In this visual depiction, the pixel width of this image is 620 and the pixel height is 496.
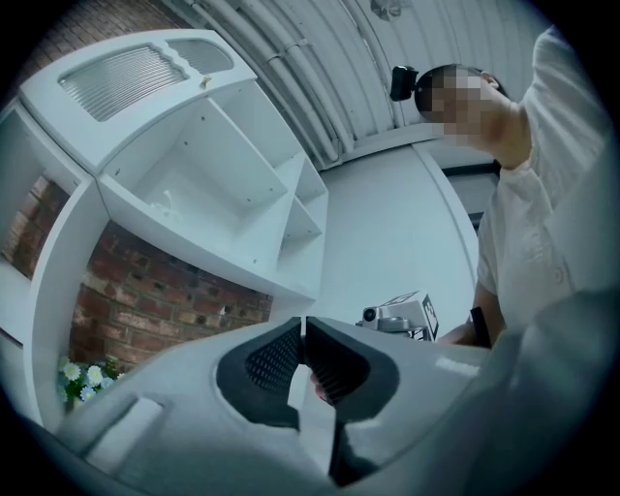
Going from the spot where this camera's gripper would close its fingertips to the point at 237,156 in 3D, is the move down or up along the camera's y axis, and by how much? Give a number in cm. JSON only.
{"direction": "up", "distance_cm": 33.9}

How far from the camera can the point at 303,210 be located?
593mm

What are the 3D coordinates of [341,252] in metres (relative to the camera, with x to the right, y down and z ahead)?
(0.239, 0.040, 1.011)

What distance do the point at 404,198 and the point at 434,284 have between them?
2.137 feet

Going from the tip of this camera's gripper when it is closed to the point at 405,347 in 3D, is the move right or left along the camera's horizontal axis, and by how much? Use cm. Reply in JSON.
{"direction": "right", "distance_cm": 3.7}

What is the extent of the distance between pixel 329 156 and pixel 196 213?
1.233 meters

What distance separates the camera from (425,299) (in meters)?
0.169

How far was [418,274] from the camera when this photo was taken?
687 mm

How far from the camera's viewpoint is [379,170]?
1200 mm

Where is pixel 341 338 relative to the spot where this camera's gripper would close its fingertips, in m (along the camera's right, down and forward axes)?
(0.010, -0.004, -0.040)

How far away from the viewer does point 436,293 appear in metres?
0.597

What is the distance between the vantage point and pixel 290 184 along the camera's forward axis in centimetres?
54.3

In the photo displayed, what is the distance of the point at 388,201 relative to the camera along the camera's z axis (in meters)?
1.000

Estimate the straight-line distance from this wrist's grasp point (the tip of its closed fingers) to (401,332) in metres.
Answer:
0.136

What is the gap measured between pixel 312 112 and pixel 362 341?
4.541ft

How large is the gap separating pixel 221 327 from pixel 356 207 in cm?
117.3

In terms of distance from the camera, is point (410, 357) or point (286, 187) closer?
point (410, 357)

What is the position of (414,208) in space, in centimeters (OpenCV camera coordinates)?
(74.0, -26.4, 86.8)

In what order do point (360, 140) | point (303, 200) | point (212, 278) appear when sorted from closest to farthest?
point (212, 278)
point (303, 200)
point (360, 140)

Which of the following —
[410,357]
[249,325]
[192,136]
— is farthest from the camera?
[249,325]

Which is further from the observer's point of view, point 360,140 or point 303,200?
point 360,140

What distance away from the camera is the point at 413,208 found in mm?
873

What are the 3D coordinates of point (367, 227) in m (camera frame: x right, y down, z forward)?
(0.430, -0.140, 0.996)

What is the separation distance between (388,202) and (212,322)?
1.278 metres

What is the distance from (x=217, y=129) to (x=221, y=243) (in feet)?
1.265

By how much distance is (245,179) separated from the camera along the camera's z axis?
47.9 centimetres
